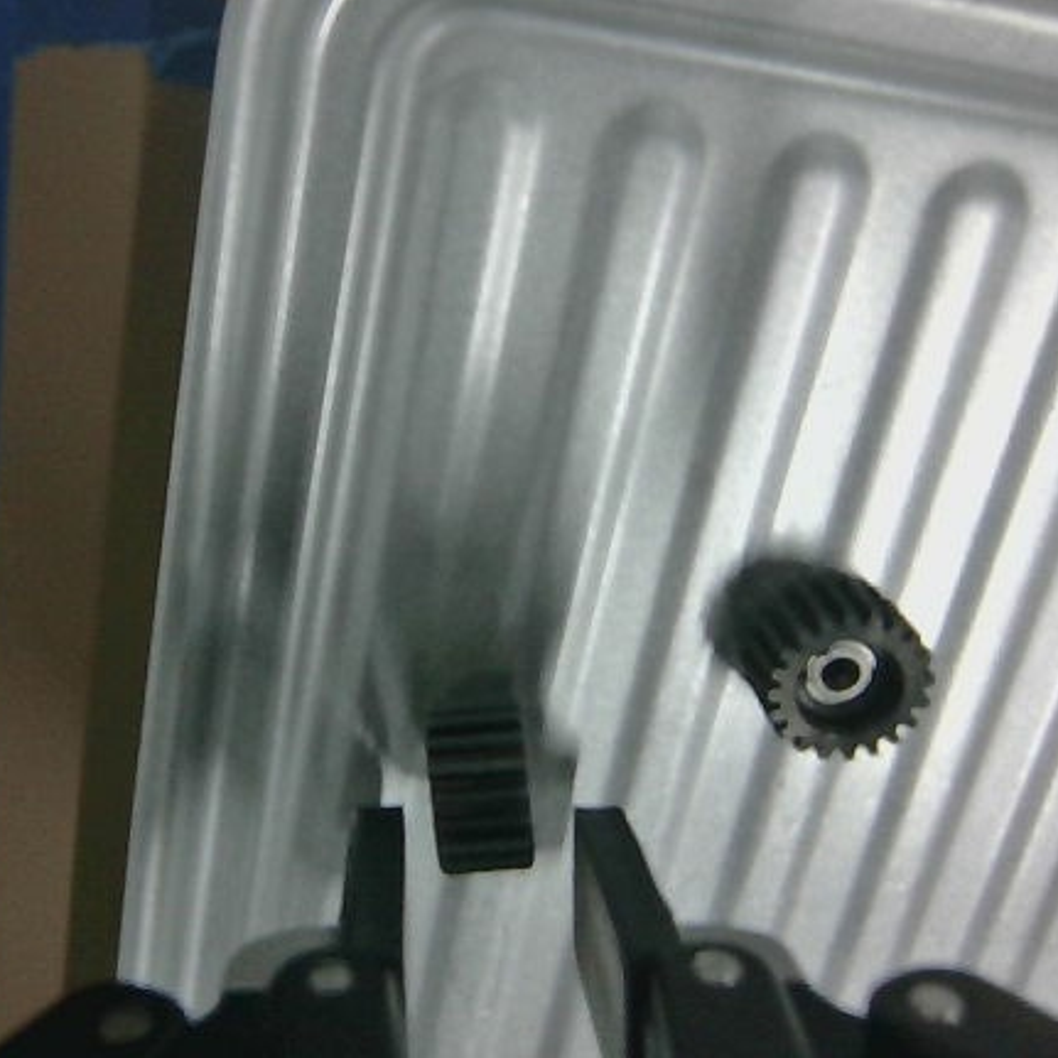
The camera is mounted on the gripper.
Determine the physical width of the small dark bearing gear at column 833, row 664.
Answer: 2.8 cm
